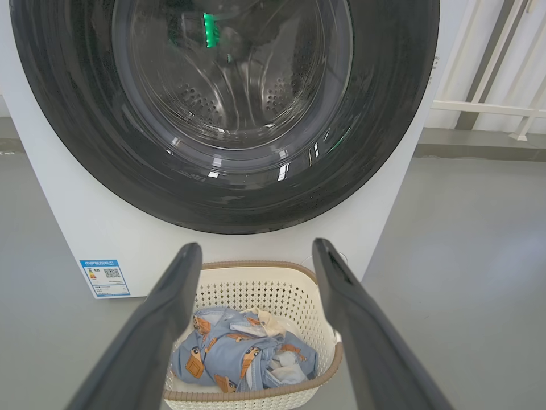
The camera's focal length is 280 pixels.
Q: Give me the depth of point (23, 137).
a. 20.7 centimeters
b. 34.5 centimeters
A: b.
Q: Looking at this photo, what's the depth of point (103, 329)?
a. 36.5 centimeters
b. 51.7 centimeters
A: b.
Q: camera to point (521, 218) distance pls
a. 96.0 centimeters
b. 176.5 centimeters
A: a.
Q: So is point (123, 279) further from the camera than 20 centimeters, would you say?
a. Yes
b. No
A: a.
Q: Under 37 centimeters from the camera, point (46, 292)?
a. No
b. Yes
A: a.
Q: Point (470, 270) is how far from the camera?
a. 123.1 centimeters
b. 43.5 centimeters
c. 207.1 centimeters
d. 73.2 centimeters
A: d.
